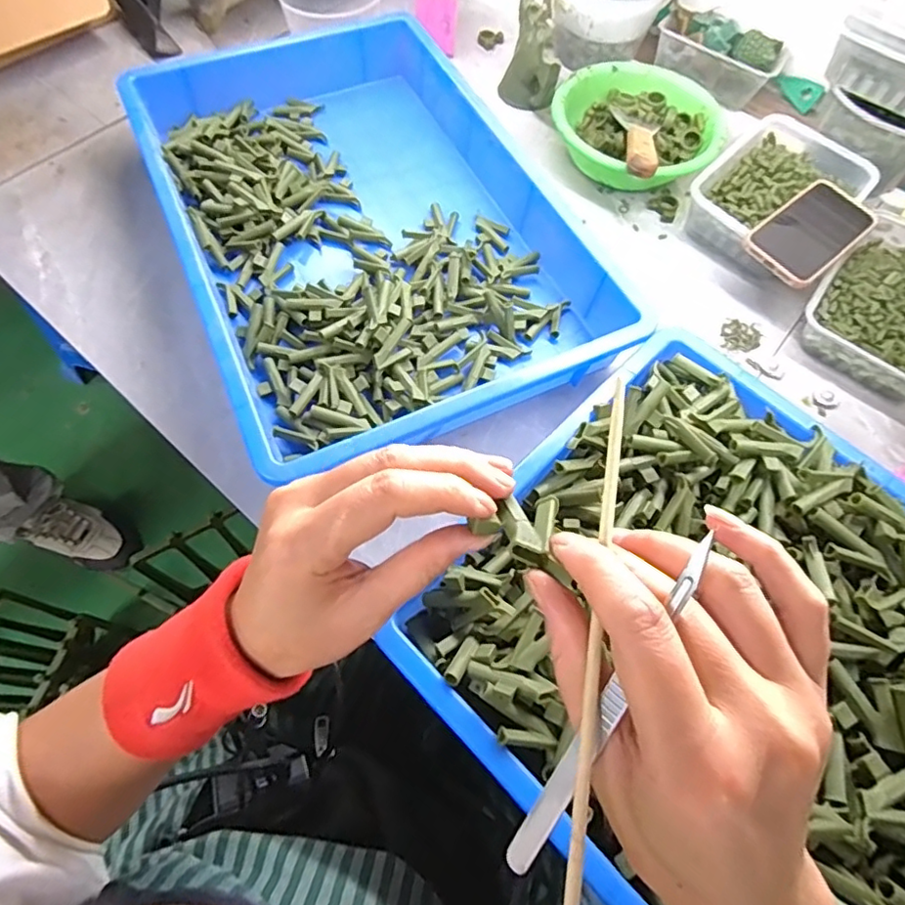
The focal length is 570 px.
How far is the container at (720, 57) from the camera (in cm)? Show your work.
Endpoints: (660, 22), (777, 76)
True size: about 17.6 cm
Apparent size = sqrt((777 - 660)^2 + (76 - 22)^2) = 129 px
Distance from the camera = focal length * true size / apparent size = 570 * 17.6 / 129 = 77.8 cm
